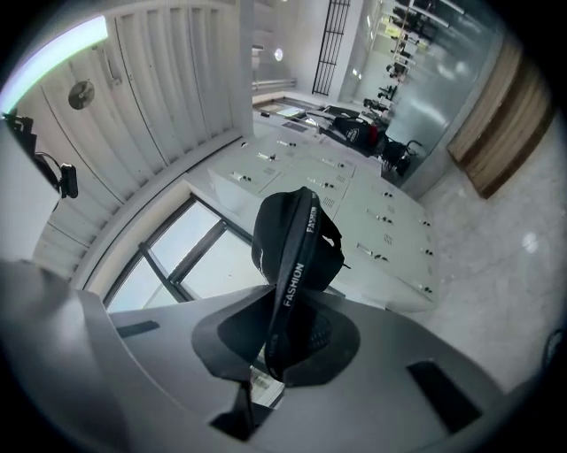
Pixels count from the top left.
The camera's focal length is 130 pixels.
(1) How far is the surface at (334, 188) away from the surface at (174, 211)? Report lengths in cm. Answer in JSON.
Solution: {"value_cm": 191.0}
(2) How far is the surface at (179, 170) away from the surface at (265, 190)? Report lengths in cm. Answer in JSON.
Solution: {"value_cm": 143.3}
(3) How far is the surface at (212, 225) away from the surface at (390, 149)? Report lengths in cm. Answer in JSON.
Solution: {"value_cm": 241.2}
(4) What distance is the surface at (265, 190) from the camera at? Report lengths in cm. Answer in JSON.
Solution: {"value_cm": 78.9}
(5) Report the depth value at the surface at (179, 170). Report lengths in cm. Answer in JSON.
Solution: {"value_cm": 141.0}
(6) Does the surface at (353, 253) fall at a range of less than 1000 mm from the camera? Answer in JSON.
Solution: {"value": true}
